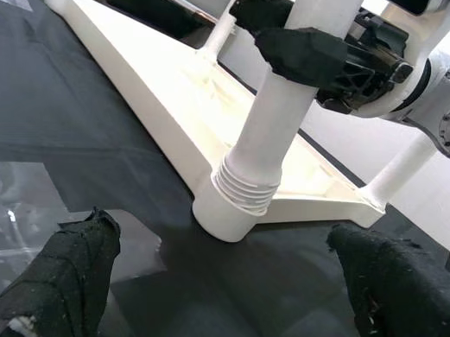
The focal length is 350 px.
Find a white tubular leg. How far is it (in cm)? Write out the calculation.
Location: (406, 163)
Opposite edges: (390, 162), (408, 180)
Size in pixels = √((408 - 390)² + (180 - 162)²) = 25 px
Actual size ≈ 3.7 cm
Distance from the camera = focal length × actual size / size in pixels = 350 × 3.7 / 25 = 51.8 cm
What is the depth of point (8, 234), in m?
0.19
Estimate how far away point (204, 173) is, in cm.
31.3
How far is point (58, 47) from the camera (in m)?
0.43
